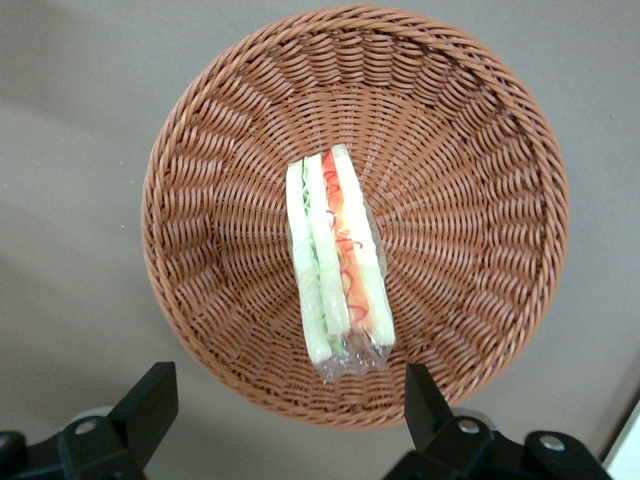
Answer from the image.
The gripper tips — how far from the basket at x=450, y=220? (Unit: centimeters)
About 18.6 centimeters
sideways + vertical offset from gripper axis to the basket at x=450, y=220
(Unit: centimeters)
11.1 centimeters right, then 4.8 centimeters up
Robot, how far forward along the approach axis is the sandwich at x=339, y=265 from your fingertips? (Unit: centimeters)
About 6.3 centimeters
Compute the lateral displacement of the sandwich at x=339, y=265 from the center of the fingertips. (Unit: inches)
0.9 inches right
